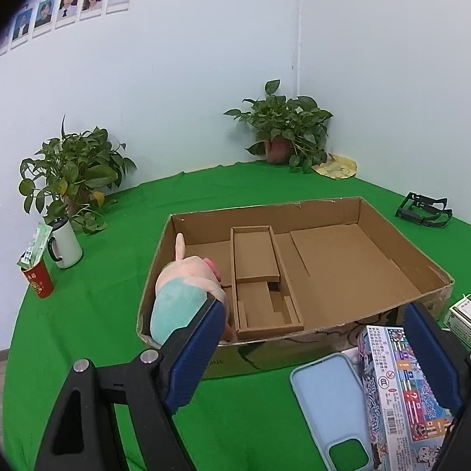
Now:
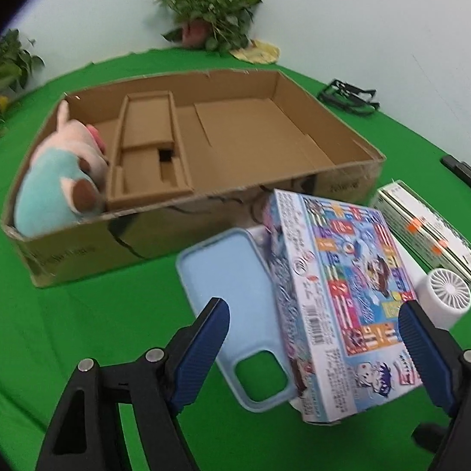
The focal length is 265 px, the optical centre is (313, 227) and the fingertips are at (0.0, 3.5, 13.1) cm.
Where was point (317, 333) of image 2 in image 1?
[392, 427]
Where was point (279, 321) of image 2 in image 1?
[367, 419]
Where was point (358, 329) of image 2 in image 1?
[423, 423]
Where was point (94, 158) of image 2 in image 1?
[218, 292]
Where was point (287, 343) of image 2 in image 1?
[370, 434]
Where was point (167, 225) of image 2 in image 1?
[283, 349]
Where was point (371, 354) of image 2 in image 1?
[431, 440]
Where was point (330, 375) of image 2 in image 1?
[398, 454]
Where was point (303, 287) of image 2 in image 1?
[385, 397]
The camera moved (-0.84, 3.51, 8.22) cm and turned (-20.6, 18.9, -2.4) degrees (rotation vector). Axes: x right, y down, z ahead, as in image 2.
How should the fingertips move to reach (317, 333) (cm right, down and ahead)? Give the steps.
Match in image 1: (392, 427)
Lens distortion: too large to triangulate
Depth ~ 15.7 cm
Right of the camera ~ 0.3 cm
Down from the camera ~ 6.7 cm
Offset = (right, down, depth) - fingertips = (0.3, 6.7, 15.7) - (0.0, 3.5, 13.1) = (0.3, 3.2, 2.6) cm
Between the fingers? no
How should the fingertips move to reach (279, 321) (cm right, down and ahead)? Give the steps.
Match in image 1: (367, 419)
Lens distortion: too large to triangulate
Depth ~ 20.2 cm
Right of the camera ~ -2.7 cm
Down from the camera ~ 7.5 cm
Offset = (right, down, depth) - fingertips = (-2.7, 7.5, 20.2) - (0.0, 3.5, 13.1) = (-2.7, 4.0, 7.1) cm
Between the fingers? no
